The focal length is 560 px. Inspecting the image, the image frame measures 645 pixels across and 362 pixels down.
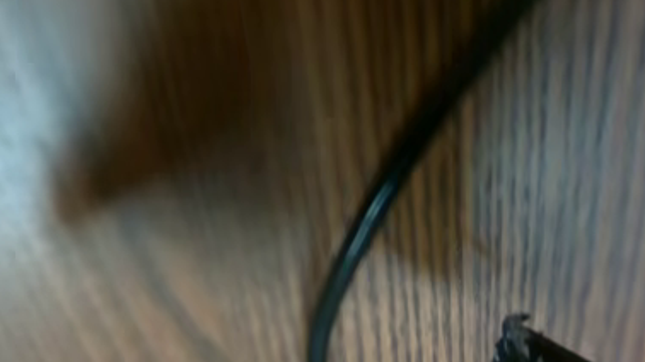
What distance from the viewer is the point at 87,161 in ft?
0.310

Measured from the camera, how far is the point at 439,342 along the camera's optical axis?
12.4 centimetres

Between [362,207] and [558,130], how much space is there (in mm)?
35

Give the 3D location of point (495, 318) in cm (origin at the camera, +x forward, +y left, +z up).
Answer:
(12.1, -3.4, -2.8)

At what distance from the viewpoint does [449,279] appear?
11.4cm

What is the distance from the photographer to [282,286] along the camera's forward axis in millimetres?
113

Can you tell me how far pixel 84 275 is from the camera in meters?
0.109

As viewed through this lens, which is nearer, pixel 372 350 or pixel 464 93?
pixel 464 93

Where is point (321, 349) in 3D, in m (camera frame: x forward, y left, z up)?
(0.121, 0.001, -0.036)

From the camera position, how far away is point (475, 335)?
0.404ft

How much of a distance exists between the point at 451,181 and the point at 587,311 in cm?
4.4

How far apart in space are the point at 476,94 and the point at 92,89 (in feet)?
0.208

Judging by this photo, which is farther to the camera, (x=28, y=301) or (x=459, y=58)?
(x=28, y=301)

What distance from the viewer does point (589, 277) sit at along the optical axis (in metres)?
0.117

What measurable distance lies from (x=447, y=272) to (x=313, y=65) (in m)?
0.050

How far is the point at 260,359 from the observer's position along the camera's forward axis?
124mm

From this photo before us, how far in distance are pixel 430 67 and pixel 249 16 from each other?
0.098ft

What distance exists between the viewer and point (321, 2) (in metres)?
0.084

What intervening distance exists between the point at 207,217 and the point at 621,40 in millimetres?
74

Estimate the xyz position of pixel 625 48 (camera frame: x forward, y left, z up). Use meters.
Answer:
(0.094, -0.047, 0.021)
